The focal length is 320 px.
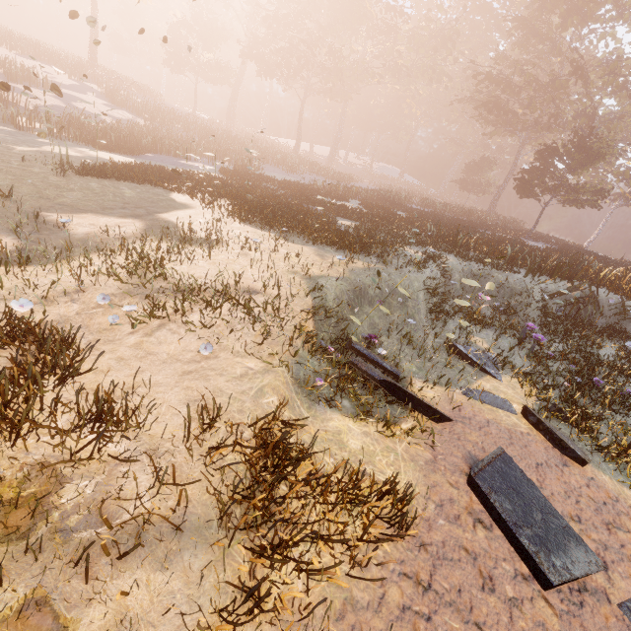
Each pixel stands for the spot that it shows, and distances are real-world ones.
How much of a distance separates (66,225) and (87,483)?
7.83 metres

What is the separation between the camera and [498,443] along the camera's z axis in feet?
17.3

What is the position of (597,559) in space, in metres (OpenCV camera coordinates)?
(3.42, 2.96, 3.82)

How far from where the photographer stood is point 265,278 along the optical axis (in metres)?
7.07

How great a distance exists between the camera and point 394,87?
53.7 metres

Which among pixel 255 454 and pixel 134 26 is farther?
pixel 134 26

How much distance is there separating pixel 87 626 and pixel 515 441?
19.5 feet

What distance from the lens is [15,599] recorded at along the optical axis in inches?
88.1

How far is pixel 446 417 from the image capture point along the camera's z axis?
524cm

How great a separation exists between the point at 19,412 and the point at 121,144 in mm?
23008

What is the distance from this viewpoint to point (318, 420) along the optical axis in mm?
4852

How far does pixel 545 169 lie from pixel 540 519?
1227 inches

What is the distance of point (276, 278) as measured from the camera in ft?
23.5

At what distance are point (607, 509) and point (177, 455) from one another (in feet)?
19.6

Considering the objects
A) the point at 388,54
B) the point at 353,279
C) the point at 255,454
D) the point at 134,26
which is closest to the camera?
the point at 255,454

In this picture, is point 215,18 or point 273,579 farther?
point 215,18

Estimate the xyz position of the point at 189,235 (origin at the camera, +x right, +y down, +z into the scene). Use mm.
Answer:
(-3446, -2203, 8648)

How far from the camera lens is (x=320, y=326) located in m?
6.71

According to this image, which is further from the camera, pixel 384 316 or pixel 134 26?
pixel 134 26

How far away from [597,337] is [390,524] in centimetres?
1122

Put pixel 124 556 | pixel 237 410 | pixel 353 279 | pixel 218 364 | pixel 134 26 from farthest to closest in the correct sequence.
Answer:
pixel 134 26
pixel 353 279
pixel 218 364
pixel 237 410
pixel 124 556

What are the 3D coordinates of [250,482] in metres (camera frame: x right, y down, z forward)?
(-0.72, 1.87, 3.53)

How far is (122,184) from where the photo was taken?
11750 millimetres
